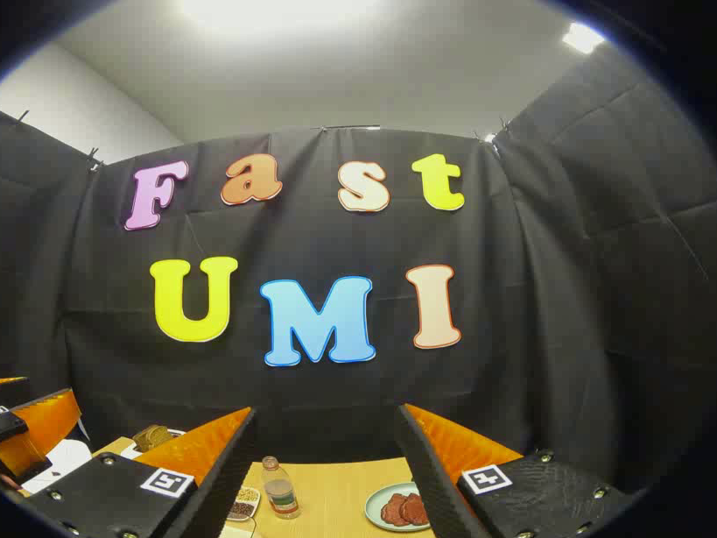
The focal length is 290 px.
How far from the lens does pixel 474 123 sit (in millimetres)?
2124

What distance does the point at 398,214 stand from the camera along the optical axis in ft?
3.19

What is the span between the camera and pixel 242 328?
2.636ft

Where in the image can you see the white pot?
(60, 456)

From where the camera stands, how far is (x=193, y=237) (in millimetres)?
867

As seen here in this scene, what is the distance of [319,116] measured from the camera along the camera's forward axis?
84.34 inches

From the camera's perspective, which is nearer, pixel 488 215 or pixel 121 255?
pixel 121 255

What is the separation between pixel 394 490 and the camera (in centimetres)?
46.8

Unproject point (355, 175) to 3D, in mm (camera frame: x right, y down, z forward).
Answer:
(-3, -396, 1002)

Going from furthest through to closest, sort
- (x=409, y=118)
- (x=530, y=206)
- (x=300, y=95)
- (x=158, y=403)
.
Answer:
1. (x=409, y=118)
2. (x=300, y=95)
3. (x=530, y=206)
4. (x=158, y=403)

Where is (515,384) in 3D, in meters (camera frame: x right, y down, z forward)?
(0.547, 0.420, 0.772)

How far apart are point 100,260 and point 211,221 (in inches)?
18.57

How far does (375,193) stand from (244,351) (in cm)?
75.5

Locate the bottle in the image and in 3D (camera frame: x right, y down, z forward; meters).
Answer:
(279,487), at (-0.138, 0.475, 0.368)

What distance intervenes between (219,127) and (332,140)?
5.816ft

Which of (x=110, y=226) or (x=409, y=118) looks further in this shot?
(x=409, y=118)

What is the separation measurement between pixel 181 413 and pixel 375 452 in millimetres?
673

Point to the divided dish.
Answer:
[246, 501]

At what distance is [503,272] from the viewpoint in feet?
2.98

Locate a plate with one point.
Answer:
[376, 510]

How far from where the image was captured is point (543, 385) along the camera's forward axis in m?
0.67
